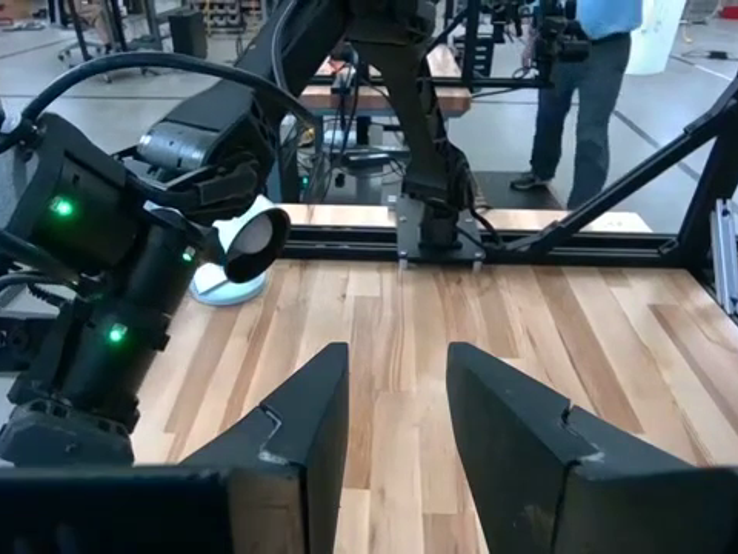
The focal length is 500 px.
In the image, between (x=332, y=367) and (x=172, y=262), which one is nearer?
(x=332, y=367)

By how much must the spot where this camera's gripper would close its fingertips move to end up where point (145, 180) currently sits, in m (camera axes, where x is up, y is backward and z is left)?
(0.071, -0.155, 0.128)

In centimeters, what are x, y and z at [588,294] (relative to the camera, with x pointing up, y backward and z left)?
(-2.4, -67.9, -29.8)

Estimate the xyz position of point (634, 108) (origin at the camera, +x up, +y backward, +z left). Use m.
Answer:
(1.404, -4.164, -2.211)

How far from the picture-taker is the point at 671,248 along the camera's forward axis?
72.4 centimetres

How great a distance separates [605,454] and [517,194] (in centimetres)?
296.1

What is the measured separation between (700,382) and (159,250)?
562 millimetres

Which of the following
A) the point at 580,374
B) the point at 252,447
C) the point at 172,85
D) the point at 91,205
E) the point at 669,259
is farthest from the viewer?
the point at 172,85

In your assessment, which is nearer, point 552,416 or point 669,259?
point 552,416

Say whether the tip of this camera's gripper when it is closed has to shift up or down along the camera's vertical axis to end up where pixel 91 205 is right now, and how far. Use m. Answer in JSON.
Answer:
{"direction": "up", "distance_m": 0.056}

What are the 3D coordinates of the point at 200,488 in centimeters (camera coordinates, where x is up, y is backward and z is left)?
(-1.5, -3.5, 1.2)

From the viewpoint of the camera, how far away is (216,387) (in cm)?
53.3

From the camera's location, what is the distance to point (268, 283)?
2.290 feet

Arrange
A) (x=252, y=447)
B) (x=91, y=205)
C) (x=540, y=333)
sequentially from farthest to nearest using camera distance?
(x=540, y=333) > (x=91, y=205) > (x=252, y=447)

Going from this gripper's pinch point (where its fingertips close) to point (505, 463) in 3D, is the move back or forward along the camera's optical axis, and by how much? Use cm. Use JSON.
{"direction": "back", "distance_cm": 3.3}

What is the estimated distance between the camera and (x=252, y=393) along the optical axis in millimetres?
527

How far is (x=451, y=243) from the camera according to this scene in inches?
28.90

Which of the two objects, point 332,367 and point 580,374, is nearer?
point 332,367

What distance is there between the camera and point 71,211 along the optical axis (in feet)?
0.79

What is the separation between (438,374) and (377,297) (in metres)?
0.16

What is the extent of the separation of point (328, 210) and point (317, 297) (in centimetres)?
24.3

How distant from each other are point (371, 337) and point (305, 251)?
0.21 metres

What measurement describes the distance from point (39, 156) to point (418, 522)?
37.1cm

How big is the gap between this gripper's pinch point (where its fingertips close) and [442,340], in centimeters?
49.8

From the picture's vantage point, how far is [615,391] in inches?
20.86

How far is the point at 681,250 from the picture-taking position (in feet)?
2.34

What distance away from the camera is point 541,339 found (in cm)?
60.2
